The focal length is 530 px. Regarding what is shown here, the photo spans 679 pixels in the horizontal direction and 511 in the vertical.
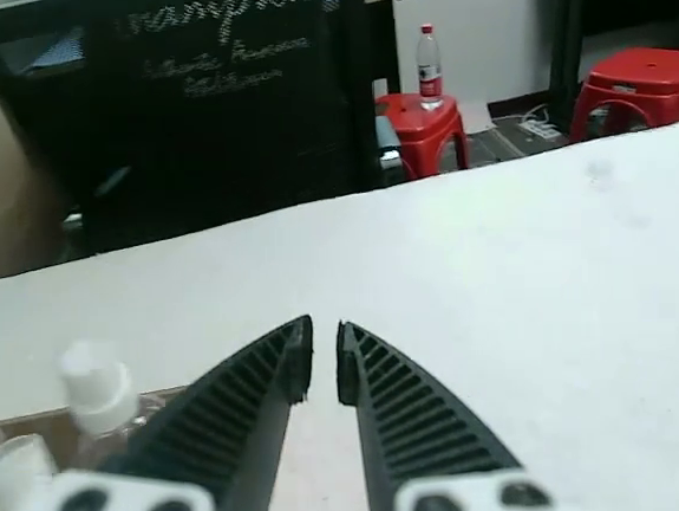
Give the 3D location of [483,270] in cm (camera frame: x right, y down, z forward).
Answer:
(11.5, 1.2, 42.3)

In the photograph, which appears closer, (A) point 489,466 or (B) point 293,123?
(A) point 489,466

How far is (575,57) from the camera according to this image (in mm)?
2091

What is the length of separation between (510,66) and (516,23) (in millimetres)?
178

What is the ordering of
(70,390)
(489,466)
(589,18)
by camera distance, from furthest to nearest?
(589,18) > (70,390) > (489,466)

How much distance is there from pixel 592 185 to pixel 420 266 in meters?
0.188

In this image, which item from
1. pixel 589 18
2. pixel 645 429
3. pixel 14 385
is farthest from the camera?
pixel 589 18

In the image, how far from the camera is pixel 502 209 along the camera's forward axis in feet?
1.592

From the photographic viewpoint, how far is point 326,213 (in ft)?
1.737

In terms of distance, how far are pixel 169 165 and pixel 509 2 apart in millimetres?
1896

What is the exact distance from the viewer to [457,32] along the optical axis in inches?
86.11

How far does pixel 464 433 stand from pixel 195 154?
70.2cm

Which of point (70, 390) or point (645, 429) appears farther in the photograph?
point (645, 429)

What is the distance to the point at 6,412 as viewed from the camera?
0.386 meters

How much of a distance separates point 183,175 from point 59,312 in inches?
12.80

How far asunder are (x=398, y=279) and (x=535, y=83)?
87.04 inches

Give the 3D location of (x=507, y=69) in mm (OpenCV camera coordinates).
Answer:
(726, -806, 2291)

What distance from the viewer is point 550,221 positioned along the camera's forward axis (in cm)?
45.8

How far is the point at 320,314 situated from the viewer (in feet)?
1.359

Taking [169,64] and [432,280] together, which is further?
[169,64]

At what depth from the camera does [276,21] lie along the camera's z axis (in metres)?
0.629

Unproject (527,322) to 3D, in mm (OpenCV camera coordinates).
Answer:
(131, 47, 372)

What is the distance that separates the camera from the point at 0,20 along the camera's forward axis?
22.26 inches
